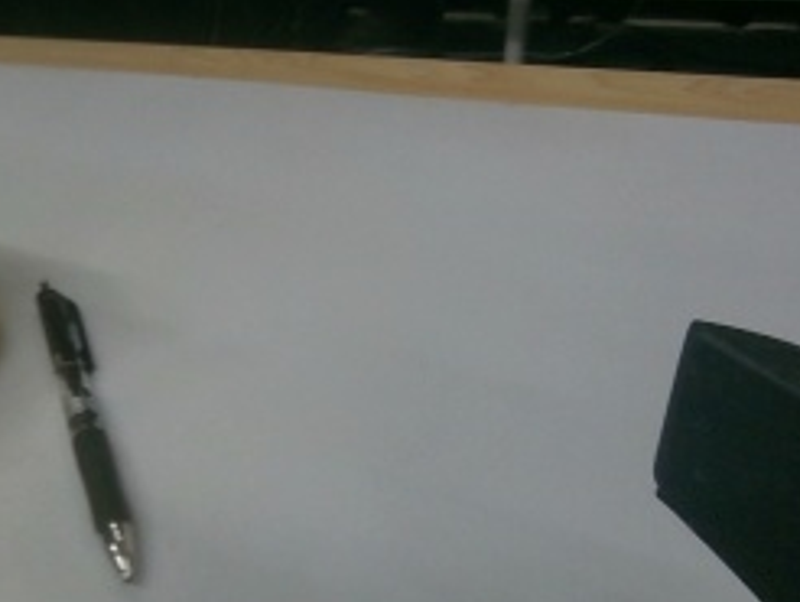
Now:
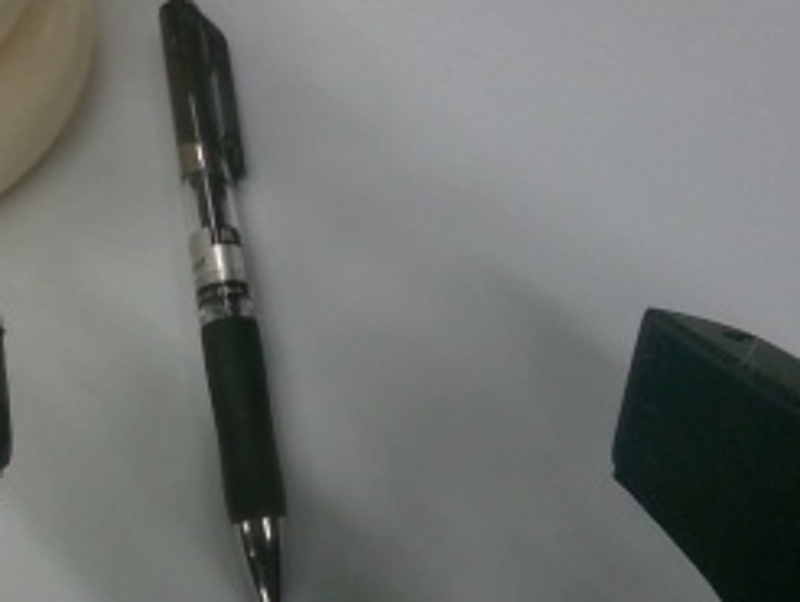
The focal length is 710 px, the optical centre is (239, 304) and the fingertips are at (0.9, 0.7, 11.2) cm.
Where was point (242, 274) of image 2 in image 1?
[95, 410]
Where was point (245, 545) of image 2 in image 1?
[107, 543]
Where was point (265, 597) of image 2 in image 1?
[123, 565]
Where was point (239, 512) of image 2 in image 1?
[101, 524]
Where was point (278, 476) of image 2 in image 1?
[127, 507]
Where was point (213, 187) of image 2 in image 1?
[72, 371]
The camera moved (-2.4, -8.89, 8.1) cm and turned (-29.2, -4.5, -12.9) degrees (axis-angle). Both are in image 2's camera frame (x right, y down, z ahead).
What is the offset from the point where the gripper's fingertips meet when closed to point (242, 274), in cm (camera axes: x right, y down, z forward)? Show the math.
Same point in image 1: (95, 410)
Lens distortion: small
Corrected for the turn = (95, 410) rotated by (29.2, 4.5, 12.9) degrees = (167, 8)
Parallax in y = 8 - 274 = -266 px
Pixels from centre = 8 - 304 = -296 px
Depth = (focal length · move down - pixels from centre · move ahead) / parallax = (710 · (-8.89) - (-296) · 8.1) / (-266) = (-6311.9 - (-2397.6)) / (-266) = -3914.3 / (-266) = 14.7 cm
Right of the camera = (x - centre x) · depth / focal length = (242 - 239) · 14.7 / 710 = 0.1 cm
Down from the camera = (y - centre y) · depth / focal length = (274 - 304) · 14.7 / 710 = -0.6 cm
From the fingertips = (right, down, depth) - fingertips = (0.1, -0.6, 14.7) - (0.9, 0.7, 11.2) = (-0.8, -1.3, 3.5) cm
Between the fingers? no
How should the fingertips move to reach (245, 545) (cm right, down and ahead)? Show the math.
Same point in image 1: (107, 543)
Lens distortion: small
Corrected for the turn = (107, 543) rotated by (29.2, 4.5, 12.9) degrees = (160, 145)
Parallax in y = 145 - 545 = -400 px
Pixels from centre = 145 - 304 = -159 px
Depth = (focal length · move down - pixels from centre · move ahead) / parallax = (710 · (-8.89) - (-159) · 8.1) / (-400) = (-6311.9 - (-1287.9)) / (-400) = -5024 / (-400) = 12.6 cm
Right of the camera = (x - centre x) · depth / focal length = (245 - 239) · 12.6 / 710 = 0.1 cm
Down from the camera = (y - centre y) · depth / focal length = (545 - 304) · 12.6 / 710 = 4.3 cm
From the fingertips = (right, down, depth) - fingertips = (0.1, 4.3, 12.6) - (0.9, 0.7, 11.2) = (-0.8, 3.6, 1.4) cm
Between the fingers? no
